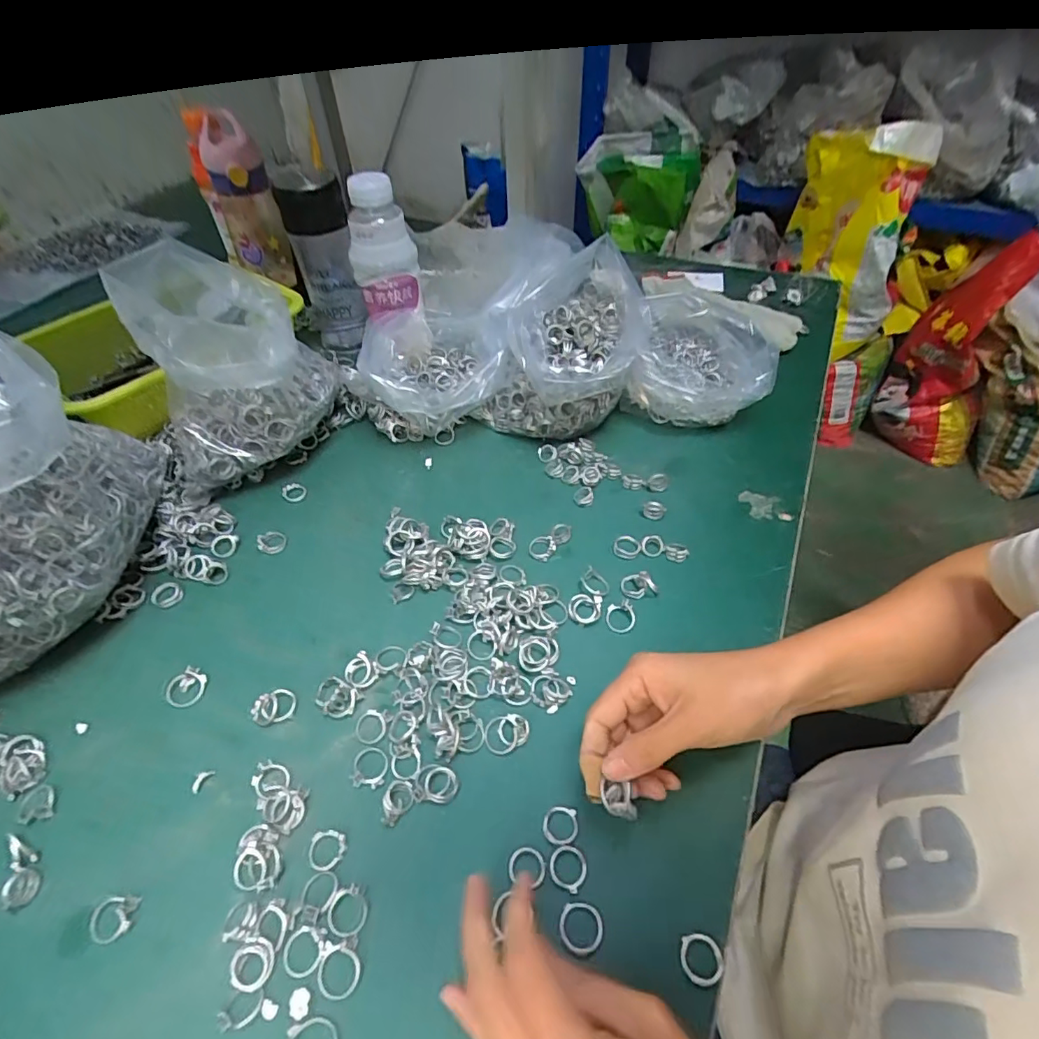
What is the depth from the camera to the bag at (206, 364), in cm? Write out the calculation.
Opposite edges: (167, 237), (266, 467)
Physical size across the view ~ 22.6 cm
Size in the image = sqrt((266 - 167)**2 + (467 - 237)**2) = 250 px
Focal length ~ 540 px
Depth = focal length * physical size / size in the image = 540 * 22.6 / 250 = 48.8 cm
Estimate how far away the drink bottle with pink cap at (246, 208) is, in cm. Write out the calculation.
Opposite edges: (217, 108), (272, 280)
Physical size across the view ~ 23.5 cm
Size in the image = sqrt((272 - 217)**2 + (280 - 108)**2) = 181 px
Depth = focal length * physical size / size in the image = 540 * 23.5 / 181 = 70.1 cm
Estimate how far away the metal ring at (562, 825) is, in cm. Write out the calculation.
Opposite edges: (560, 806), (560, 845)
Physical size across the view ~ 2.3 cm
Size in the image = 845 - 806 = 39 px
Depth = focal length * physical size / size in the image = 540 * 2.3 / 39 = 31.8 cm
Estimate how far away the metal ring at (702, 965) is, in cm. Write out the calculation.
Opposite edges: (700, 932), (700, 988)
Physical size across the view ~ 2.8 cm
Size in the image = 988 - 932 = 56 px
Depth = focal length * physical size / size in the image = 540 * 2.8 / 56 = 27.0 cm
